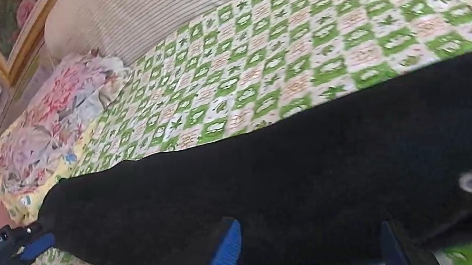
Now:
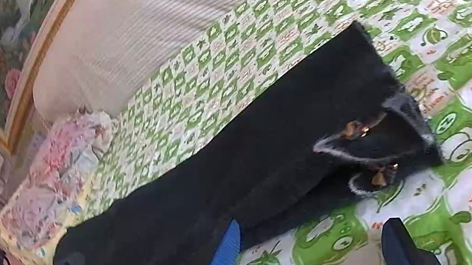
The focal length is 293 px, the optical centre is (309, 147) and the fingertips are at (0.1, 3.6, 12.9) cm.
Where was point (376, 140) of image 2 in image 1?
out of view
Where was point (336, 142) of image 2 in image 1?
out of view
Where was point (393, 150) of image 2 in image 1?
out of view
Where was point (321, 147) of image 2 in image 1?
[471, 186]
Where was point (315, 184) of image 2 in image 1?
[455, 221]
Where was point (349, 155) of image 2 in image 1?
out of view
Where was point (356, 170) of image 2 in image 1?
out of view
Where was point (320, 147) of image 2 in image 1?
[470, 185]
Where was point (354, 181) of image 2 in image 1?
out of view
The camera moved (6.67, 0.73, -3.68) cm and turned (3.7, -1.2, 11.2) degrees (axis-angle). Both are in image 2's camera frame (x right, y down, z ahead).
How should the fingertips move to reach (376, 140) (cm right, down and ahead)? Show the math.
Same point in image 1: out of view, so can't triangulate
Depth by eye: about 13.5 cm
Right of the camera = (x - centre x) * depth / focal length = (376 - 309) * 13.5 / 293 = 3.1 cm
Down from the camera = (y - centre y) * depth / focal length = (140 - 147) * 13.5 / 293 = -0.3 cm
From the fingertips = (right, down, depth) - fingertips = (3.1, -0.3, 13.5) - (0.1, 3.6, 12.9) = (3.0, -3.9, 0.6) cm
Between the fingers? no
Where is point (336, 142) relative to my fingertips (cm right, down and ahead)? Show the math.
Same point in image 1: out of view, so can't triangulate
Depth by eye: about 13.8 cm
Right of the camera = (x - centre x) * depth / focal length = (336 - 309) * 13.8 / 293 = 1.3 cm
Down from the camera = (y - centre y) * depth / focal length = (142 - 147) * 13.8 / 293 = -0.2 cm
From the fingertips = (right, down, depth) - fingertips = (1.3, -0.2, 13.8) - (0.1, 3.6, 12.9) = (1.2, -3.8, 0.9) cm
Between the fingers? no
